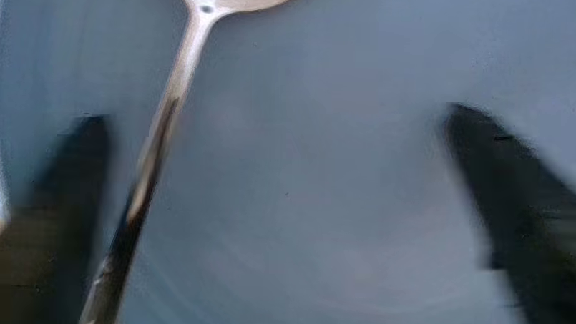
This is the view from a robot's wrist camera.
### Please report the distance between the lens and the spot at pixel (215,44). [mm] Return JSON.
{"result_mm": 130}

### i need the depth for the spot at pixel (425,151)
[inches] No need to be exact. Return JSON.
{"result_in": 6}

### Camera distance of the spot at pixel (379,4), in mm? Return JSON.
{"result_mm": 133}

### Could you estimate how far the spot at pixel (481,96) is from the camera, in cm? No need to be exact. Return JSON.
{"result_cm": 14}

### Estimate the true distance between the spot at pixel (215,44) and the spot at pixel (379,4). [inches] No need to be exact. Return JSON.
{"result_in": 2}

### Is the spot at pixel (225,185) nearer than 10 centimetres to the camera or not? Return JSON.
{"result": false}

